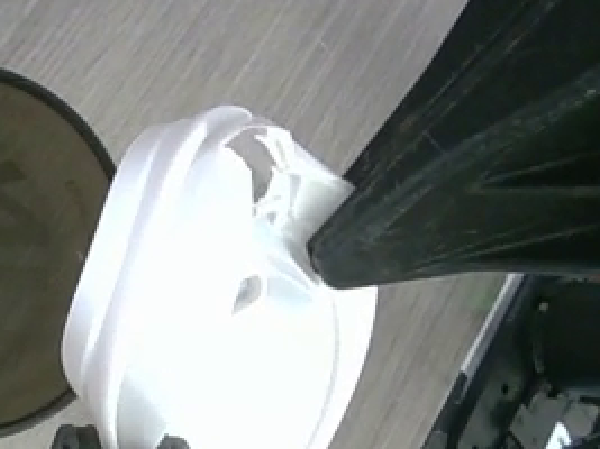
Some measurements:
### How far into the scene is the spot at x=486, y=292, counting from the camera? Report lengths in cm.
~49.4 cm

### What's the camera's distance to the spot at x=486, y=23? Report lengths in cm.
~14.5 cm

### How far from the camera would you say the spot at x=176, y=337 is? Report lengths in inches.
~5.1 in

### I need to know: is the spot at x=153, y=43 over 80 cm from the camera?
No

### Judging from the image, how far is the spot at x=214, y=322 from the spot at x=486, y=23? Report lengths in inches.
~2.4 in

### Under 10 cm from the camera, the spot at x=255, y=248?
No

